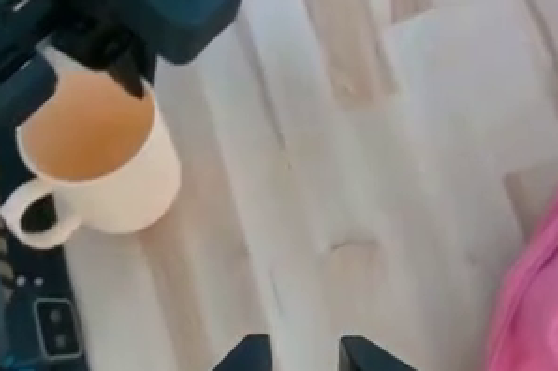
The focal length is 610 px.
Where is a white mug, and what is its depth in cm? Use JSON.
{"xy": [96, 143], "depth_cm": 42.3}
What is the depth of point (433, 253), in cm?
40.7
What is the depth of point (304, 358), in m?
0.42
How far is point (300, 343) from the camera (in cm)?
42.1
